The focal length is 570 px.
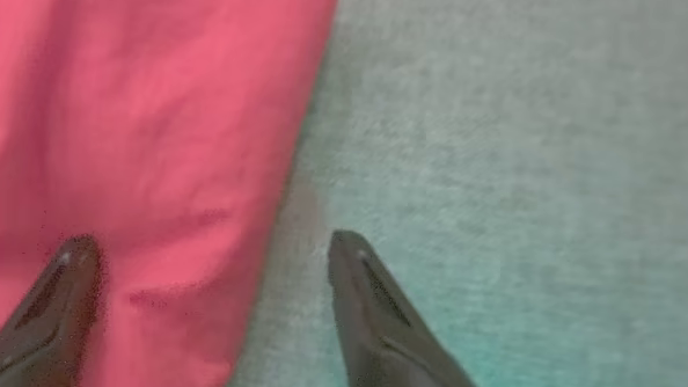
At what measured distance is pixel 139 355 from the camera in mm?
86

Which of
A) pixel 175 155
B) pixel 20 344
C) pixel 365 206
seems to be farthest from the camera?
pixel 365 206

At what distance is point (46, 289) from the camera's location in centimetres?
8.2

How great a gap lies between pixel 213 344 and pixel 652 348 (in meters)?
0.076

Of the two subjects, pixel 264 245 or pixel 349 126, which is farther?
pixel 349 126

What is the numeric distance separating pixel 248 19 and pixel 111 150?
0.036 meters

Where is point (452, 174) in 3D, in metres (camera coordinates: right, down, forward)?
(0.020, -0.004, 0.120)

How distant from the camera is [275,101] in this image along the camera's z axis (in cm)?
10.3

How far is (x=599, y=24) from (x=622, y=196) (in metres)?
0.040

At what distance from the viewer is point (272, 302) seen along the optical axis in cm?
10.7

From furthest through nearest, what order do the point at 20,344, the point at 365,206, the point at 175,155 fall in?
the point at 365,206 → the point at 175,155 → the point at 20,344

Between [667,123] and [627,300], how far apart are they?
39mm

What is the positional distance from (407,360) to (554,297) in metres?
0.043

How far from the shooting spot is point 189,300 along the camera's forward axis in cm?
9.2

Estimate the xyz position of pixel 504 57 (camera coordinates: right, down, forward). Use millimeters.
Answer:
(33, -29, 133)

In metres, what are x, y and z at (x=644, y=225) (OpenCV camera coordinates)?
(0.054, 0.006, 0.121)

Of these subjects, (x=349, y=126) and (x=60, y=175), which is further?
(x=349, y=126)

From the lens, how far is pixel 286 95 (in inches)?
4.10

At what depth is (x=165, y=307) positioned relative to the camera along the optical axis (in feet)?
0.297

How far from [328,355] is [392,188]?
35 mm

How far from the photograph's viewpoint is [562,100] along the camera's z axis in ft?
0.425

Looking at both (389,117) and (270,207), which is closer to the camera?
(270,207)

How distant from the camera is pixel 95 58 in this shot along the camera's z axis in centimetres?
9.3
